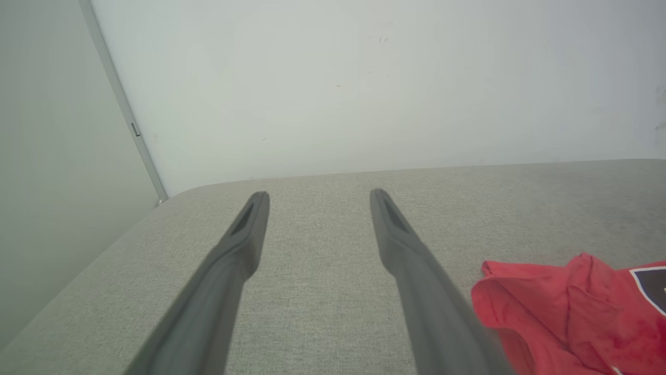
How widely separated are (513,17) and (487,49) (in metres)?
0.08

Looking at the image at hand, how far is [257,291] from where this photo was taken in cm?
26.6

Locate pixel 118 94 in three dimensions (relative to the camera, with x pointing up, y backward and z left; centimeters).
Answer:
(22.1, -64.6, 56.2)

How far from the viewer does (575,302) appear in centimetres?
16.4

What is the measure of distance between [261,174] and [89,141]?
0.41m

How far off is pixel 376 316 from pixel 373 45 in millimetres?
566

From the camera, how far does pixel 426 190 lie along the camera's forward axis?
0.42m

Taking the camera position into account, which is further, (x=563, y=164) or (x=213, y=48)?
(x=213, y=48)

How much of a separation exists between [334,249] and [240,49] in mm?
544

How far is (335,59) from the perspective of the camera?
1.987 ft

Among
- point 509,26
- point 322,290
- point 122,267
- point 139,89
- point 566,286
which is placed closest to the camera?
point 566,286

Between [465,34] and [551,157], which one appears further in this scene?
[551,157]

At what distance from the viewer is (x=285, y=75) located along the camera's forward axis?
24.72 inches

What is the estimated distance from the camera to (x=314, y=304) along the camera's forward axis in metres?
0.25

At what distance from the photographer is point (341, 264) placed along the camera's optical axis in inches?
11.39

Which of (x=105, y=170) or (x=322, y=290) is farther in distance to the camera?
(x=105, y=170)

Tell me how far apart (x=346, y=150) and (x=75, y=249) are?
66.2 cm

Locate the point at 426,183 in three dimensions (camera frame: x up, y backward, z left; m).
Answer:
(-0.008, -0.447, -0.164)

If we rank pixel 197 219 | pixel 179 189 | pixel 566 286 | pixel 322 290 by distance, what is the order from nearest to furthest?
pixel 566 286
pixel 322 290
pixel 197 219
pixel 179 189

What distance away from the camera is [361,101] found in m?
0.64

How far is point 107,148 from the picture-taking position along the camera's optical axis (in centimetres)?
61.3

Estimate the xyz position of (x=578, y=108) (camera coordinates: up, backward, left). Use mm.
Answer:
(177, -618, -618)

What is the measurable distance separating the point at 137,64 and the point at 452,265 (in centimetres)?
82.2
